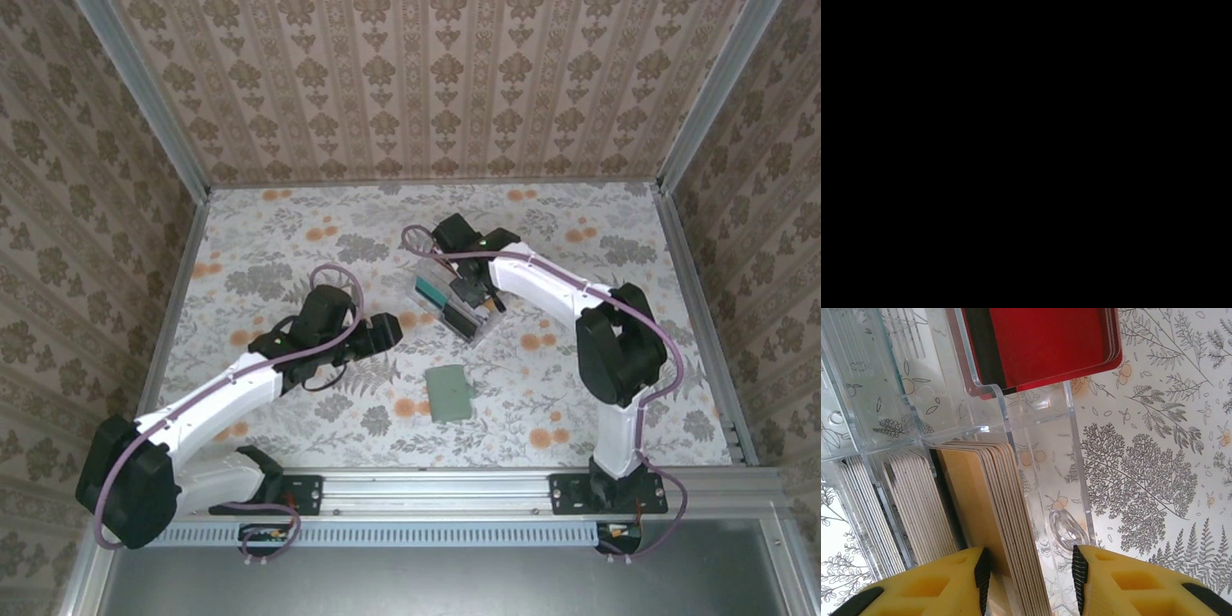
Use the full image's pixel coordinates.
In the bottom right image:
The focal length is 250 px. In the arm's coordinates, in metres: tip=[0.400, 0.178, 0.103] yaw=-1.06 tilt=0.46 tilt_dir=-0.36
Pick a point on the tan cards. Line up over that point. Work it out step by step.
Tan cards: pixel (982, 501)
Spot straight below the gripper: (1031, 557)
Offset right in the picture ~ -0.018 m
Offset up in the picture ~ 0.025 m
Picture right, in the arm's axes = (cos(yaw), sin(yaw)) = (cos(-1.06), sin(-1.06)) = (0.489, -0.872)
Picture up, in the arm's axes = (-sin(yaw), cos(yaw)) = (0.872, 0.489)
Move = offset right * picture right + offset up * picture up = -0.018 * (0.489, -0.872) + 0.025 * (0.872, 0.489) = (0.013, 0.028) m
Target = tip + move = (0.400, 0.178) + (0.013, 0.028) = (0.413, 0.206) m
Distance to move = sqrt(0.013**2 + 0.028**2) = 0.031 m
Lined up before the move (within 0.02 m)? 0.031 >= 0.02, so no
